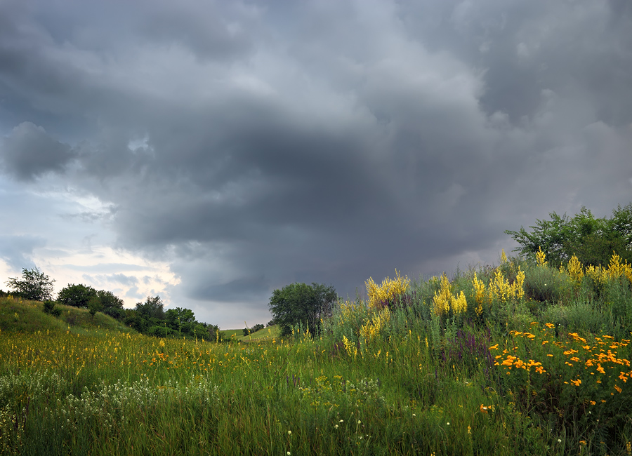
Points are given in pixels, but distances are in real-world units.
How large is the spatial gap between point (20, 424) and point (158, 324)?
3612 centimetres

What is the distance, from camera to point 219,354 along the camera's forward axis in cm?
923

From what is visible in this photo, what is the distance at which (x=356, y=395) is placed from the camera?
4.50m

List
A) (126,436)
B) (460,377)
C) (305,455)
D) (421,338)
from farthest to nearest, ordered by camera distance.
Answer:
(421,338) → (460,377) → (126,436) → (305,455)

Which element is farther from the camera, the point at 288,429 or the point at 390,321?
the point at 390,321

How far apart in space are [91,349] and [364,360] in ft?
26.6

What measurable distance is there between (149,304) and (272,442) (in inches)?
2164

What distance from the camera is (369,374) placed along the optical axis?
22.2 feet

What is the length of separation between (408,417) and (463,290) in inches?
279

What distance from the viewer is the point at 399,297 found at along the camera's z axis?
12.0m

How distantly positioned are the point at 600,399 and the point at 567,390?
36cm

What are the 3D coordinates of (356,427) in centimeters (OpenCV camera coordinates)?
(43, 214, 375)

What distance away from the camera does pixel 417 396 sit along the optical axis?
563cm

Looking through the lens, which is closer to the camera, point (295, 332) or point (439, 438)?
point (439, 438)

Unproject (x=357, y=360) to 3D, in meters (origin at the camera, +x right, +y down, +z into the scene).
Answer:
(0.95, 3.06, 8.07)

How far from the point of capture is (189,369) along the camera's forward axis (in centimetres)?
735

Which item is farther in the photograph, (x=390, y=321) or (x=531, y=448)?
(x=390, y=321)

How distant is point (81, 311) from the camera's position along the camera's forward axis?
31250mm

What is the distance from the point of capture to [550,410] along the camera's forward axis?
4.59m

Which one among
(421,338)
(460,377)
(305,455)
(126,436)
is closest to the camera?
(305,455)

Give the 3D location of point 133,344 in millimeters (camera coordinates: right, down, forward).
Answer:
(-6402, 4092, 12211)

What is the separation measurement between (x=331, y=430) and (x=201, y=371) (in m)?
4.35

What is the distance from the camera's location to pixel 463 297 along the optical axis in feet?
29.6
